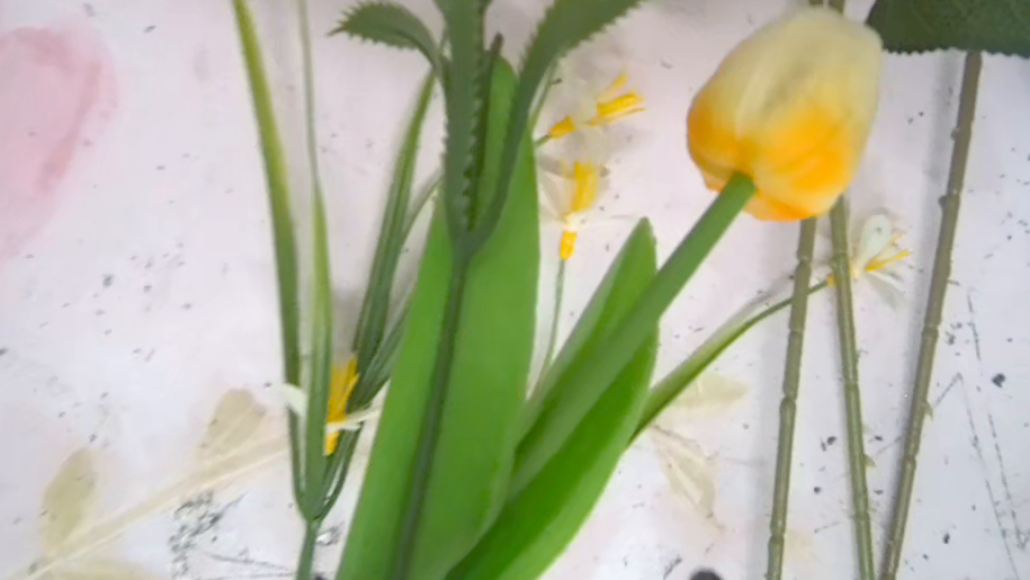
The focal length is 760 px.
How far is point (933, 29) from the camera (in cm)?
17.3
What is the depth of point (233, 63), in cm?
19.4
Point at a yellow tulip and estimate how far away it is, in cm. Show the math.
Pixel: (785, 109)
Opposite edges: (720, 64), (861, 154)
Span in pixels = sqrt((861 - 720)^2 + (154 - 64)^2) = 167 px
Actual span ≈ 3.0 cm
Distance = focal length * actual span / span in pixels = 760 * 3.0 / 167 = 13.7 cm
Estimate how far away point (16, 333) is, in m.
0.193
